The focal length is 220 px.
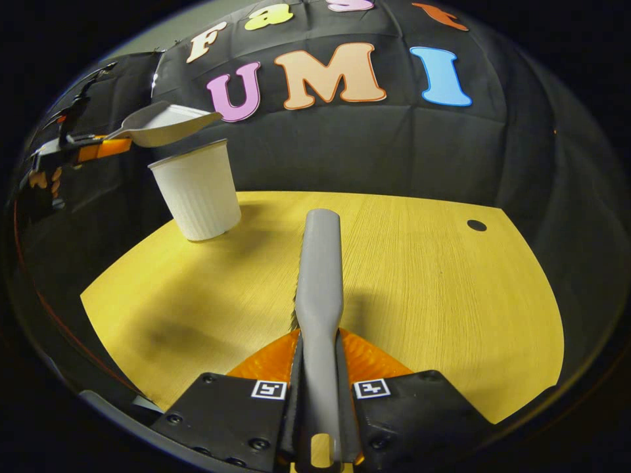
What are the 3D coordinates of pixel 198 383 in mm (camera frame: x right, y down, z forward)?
(-46, 65, 53)

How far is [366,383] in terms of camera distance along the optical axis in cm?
6.0

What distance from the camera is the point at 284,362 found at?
0.084 m

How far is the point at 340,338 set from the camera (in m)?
0.105

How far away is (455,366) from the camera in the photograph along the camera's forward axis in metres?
0.144

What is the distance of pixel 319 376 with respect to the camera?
0.077m

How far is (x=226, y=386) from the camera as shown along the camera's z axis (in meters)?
0.055

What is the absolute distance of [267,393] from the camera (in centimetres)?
5.4

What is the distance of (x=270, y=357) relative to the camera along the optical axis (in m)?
0.088

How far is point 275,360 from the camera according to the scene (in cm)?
8.5
